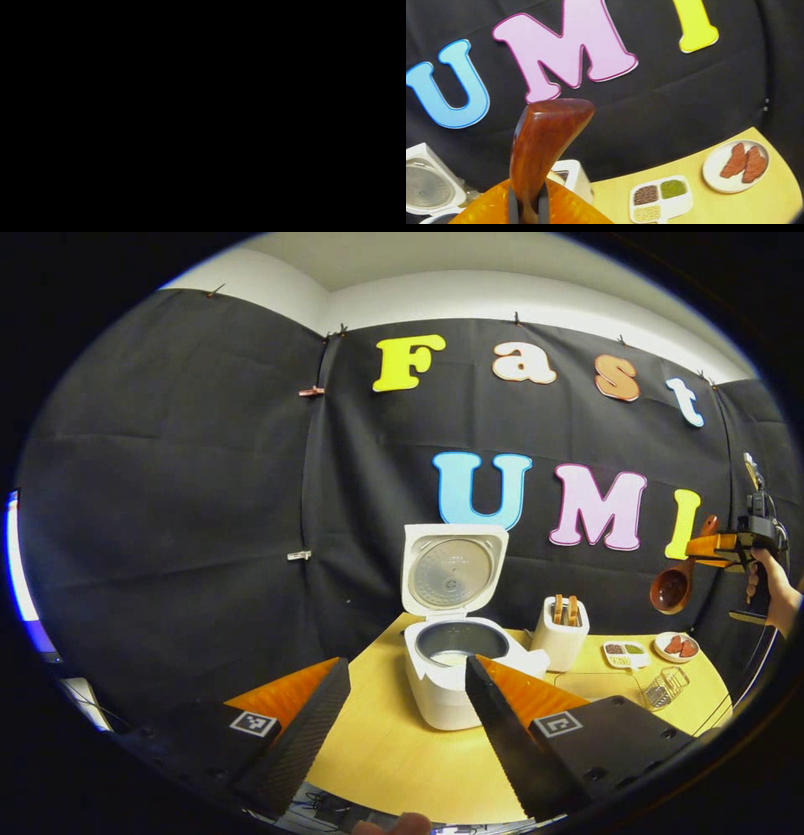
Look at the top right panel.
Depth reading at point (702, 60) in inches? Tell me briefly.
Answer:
Close to 26 inches.
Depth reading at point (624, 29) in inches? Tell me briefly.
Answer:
Close to 23 inches.
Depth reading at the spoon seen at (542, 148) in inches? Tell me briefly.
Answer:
Close to 4 inches.
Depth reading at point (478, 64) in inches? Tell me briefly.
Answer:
Close to 23 inches.
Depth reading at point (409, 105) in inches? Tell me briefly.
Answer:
Close to 24 inches.
